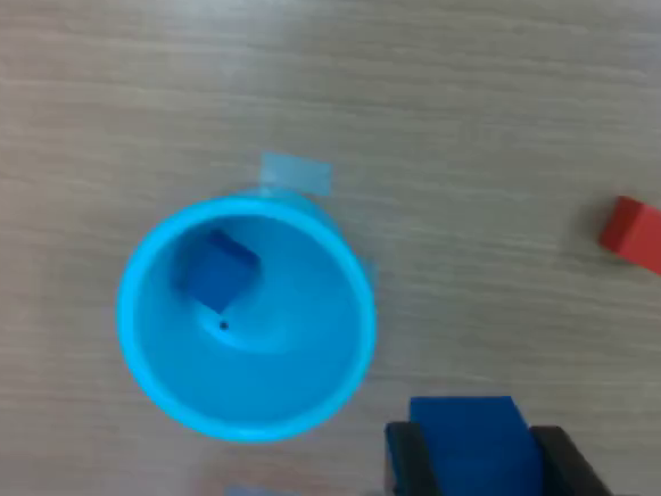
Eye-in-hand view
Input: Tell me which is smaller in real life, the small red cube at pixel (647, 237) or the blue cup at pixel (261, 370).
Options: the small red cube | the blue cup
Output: the small red cube
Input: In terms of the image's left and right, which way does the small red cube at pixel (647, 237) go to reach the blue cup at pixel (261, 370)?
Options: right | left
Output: left
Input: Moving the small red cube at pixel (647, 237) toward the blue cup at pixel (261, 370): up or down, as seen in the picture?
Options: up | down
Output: down
